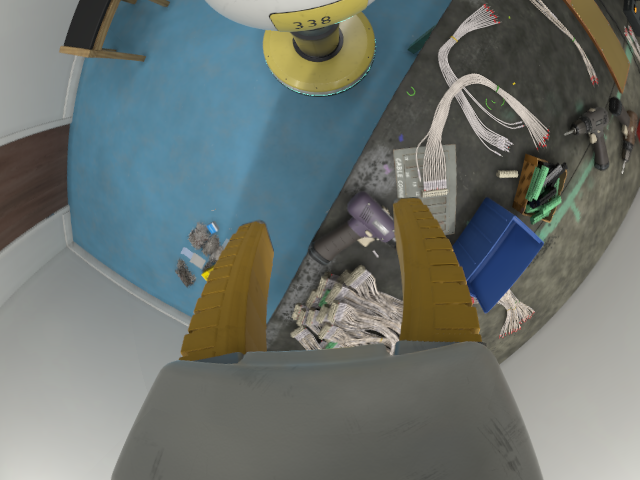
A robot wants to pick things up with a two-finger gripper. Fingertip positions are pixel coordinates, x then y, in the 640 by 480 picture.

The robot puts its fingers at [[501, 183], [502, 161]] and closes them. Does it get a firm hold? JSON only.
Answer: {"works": true}

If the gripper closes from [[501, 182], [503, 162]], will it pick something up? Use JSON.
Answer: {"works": true}

